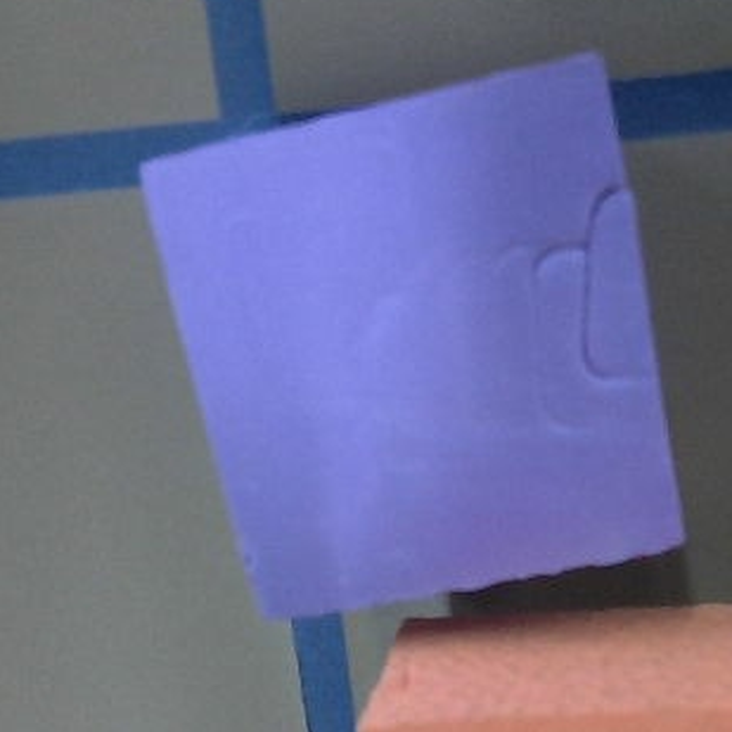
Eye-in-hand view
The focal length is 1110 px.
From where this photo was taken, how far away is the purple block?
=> approx. 13.6cm
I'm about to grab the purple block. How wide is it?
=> approx. 5.8cm
